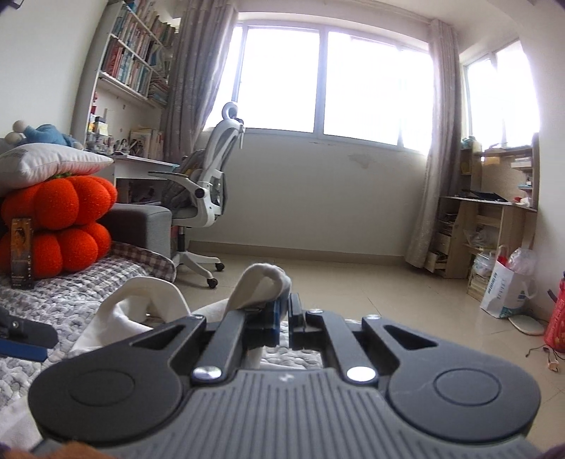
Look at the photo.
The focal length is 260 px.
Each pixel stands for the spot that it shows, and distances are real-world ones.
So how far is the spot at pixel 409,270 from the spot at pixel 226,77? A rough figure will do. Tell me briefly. Looks like 2.4 m.
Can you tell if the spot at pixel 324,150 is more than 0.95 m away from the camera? Yes.
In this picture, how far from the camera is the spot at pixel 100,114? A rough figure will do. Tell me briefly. That's 1.3 m.
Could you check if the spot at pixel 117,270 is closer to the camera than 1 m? Yes.
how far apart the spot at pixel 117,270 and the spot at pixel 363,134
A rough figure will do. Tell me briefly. Around 2.2 m, point to point.
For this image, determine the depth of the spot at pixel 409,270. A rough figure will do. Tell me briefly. That's 2.1 m.
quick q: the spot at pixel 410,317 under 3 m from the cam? Yes.
